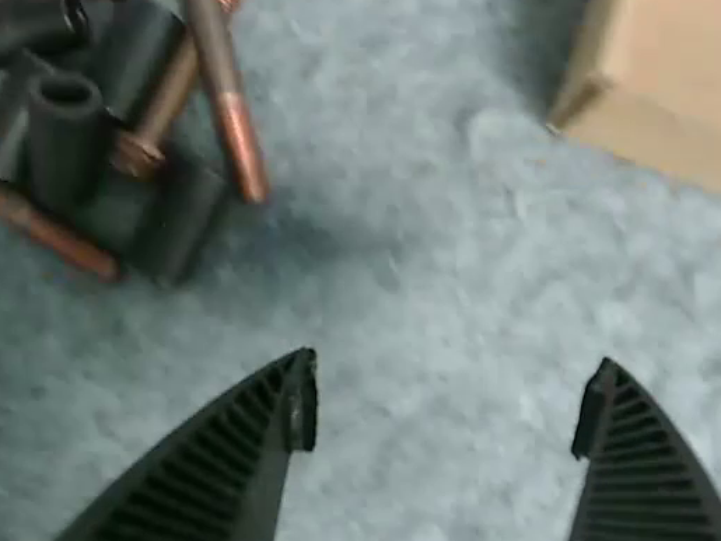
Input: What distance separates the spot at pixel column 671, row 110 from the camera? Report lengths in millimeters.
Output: About 145 mm from the camera.
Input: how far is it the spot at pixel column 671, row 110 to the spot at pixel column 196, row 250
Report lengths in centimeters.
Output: It's about 12.5 cm.
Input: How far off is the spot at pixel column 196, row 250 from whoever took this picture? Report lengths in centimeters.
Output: Roughly 17.5 cm from the viewpoint.
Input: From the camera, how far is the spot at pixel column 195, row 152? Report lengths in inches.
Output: Close to 7.3 in.
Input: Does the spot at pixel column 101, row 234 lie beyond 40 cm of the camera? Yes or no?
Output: no
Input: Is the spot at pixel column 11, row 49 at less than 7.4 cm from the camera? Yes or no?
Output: no
